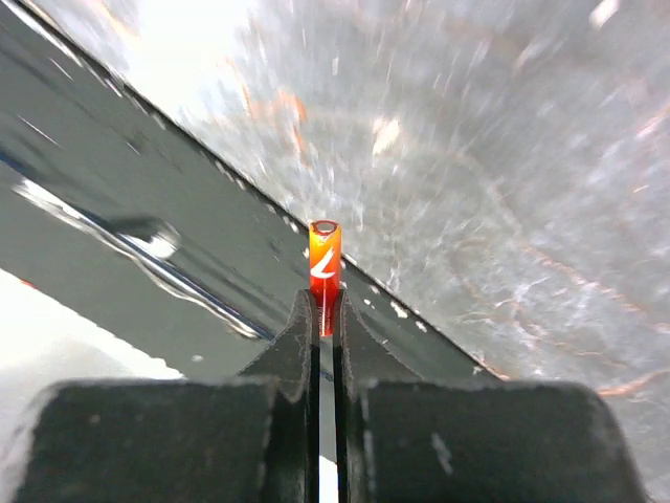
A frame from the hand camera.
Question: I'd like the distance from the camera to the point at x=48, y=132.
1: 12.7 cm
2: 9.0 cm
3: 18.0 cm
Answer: 3

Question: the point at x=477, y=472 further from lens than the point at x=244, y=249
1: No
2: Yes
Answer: 1

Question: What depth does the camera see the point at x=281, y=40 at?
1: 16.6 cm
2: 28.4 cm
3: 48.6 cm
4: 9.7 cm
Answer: 1

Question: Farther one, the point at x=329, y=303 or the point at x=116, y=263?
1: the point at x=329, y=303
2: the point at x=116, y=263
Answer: 2

